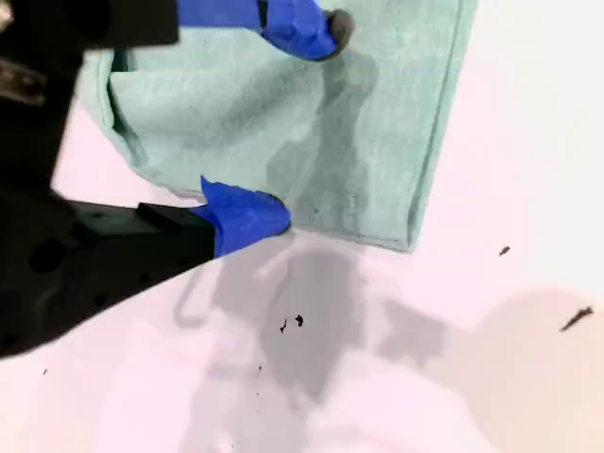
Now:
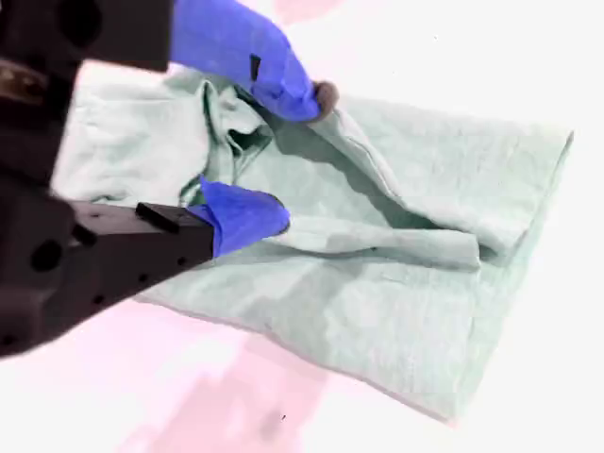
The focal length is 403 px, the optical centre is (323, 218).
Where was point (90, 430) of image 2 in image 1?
[119, 315]
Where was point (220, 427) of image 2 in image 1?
[224, 273]
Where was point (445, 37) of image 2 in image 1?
out of view
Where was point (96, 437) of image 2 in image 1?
[126, 319]
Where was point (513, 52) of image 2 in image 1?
out of view
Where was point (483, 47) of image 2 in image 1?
out of view
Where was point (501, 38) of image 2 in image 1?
out of view
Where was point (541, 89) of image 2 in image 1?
out of view
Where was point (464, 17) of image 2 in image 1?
out of view
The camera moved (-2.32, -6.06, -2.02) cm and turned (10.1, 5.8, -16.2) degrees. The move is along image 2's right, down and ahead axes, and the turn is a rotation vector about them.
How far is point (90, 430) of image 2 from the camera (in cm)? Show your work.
In image 1: (119, 315)
Lens distortion: too large to triangulate
Depth by eye ≈ 20.6 cm
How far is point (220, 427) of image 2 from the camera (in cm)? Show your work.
In image 1: (224, 273)
Lens distortion: too large to triangulate
Depth by eye ≈ 18.1 cm
